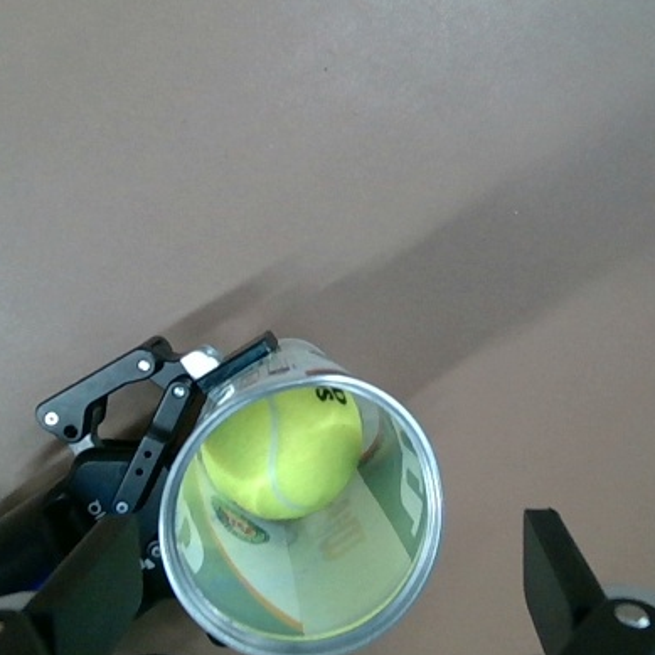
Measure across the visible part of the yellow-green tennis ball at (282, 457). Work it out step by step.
Physical size ≈ 6.0 cm
Endpoints: (212, 482), (361, 429)
Size in pixels = √((361 − 212)² + (482 − 429)²) = 158 px
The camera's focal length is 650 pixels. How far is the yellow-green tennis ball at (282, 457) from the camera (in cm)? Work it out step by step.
Depth = focal length × physical size ÷ size in pixels = 650 × 6.0 ÷ 158 = 24.7 cm
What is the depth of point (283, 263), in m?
0.368
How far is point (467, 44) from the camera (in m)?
0.364
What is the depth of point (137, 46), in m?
0.342
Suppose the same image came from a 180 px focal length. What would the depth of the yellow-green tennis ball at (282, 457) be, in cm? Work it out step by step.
Depth = focal length × physical size ÷ size in pixels = 180 × 6.0 ÷ 158 = 6.8 cm
